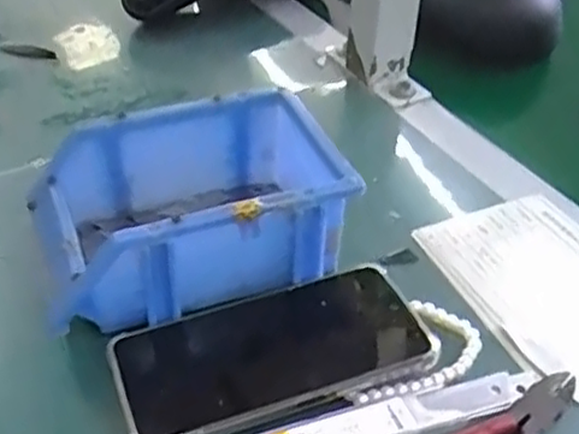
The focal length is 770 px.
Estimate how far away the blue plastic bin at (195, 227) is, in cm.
45.9
